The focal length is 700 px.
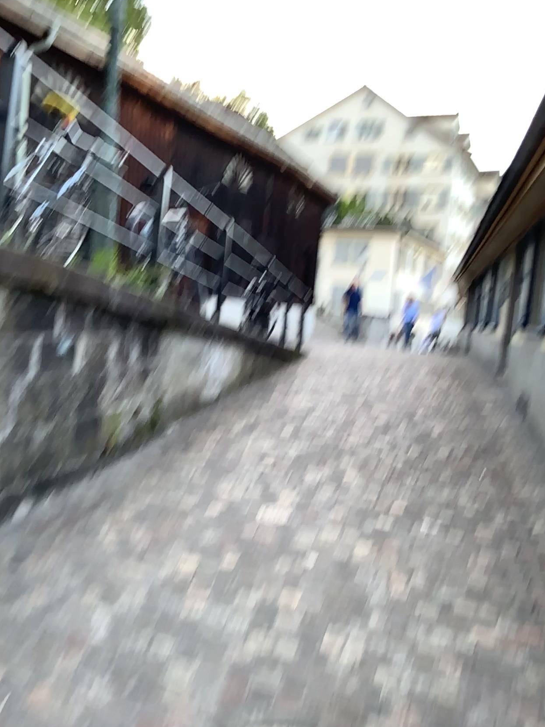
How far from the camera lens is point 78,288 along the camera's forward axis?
12.7 feet

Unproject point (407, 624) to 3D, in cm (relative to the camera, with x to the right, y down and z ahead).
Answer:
(53, 103, 281)

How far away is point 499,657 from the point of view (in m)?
2.67

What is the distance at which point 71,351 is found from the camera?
3.92m

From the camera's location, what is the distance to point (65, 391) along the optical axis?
12.8 ft

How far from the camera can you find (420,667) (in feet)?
8.31

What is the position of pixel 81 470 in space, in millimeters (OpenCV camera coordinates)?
(-1138, 635, 4186)

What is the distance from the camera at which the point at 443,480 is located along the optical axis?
15.4 ft

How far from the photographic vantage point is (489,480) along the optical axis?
4.81 m

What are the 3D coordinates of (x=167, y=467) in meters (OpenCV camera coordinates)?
(-0.66, 0.65, 4.44)

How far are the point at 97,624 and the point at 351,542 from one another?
56.4 inches

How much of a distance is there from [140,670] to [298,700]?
0.52m

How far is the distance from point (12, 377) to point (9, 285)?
45 cm

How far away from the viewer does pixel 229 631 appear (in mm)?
2624

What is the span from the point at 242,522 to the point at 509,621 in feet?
4.47

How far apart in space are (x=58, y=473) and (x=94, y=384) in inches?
23.2

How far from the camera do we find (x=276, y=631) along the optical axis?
8.72 feet
